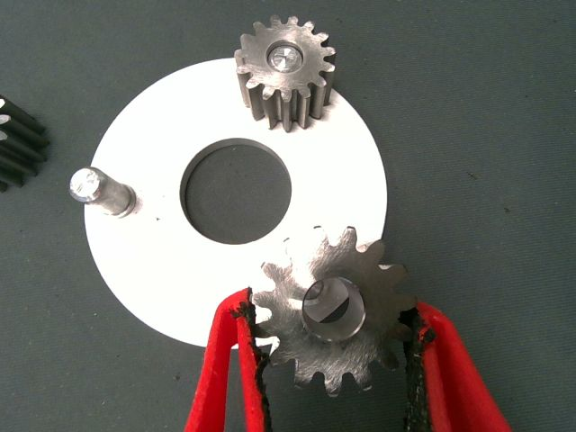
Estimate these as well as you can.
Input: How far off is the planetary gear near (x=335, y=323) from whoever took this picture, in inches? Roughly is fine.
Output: 3
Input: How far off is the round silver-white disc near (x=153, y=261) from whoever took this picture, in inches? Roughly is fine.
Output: 6
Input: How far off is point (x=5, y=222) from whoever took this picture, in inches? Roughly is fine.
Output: 6
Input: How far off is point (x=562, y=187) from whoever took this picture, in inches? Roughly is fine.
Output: 6
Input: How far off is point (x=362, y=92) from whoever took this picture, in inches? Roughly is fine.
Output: 7
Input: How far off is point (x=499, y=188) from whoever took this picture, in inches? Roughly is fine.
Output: 6
